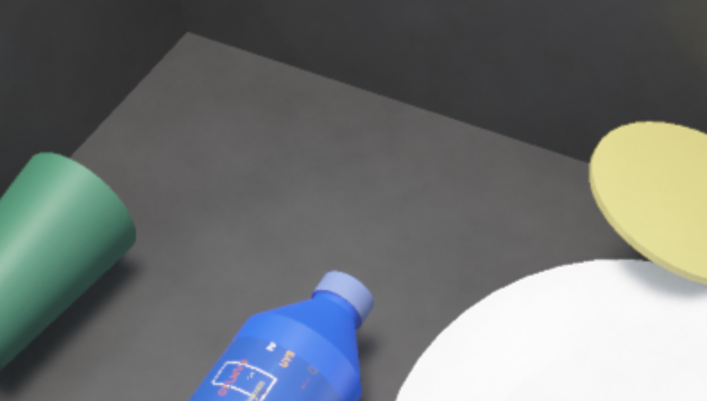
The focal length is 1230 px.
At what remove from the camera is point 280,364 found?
0.577 m

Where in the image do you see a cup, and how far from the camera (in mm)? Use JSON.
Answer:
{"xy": [27, 262], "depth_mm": 634}

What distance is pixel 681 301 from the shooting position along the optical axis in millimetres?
584

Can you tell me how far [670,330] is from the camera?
581 mm

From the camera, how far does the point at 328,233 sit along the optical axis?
28.18 inches

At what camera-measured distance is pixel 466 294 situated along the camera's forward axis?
681 millimetres
